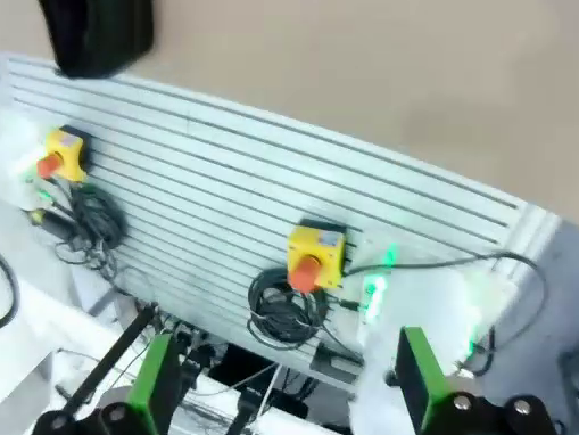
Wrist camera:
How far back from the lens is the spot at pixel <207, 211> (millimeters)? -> About 683 mm.
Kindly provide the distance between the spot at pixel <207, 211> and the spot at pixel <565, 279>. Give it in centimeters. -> About 130.2 cm.
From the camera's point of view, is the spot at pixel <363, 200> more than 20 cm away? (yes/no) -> Yes.
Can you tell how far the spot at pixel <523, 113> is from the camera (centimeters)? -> About 29.2 cm.
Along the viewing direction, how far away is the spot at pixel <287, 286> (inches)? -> About 26.8 in.
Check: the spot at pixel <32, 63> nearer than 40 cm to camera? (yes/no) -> No.
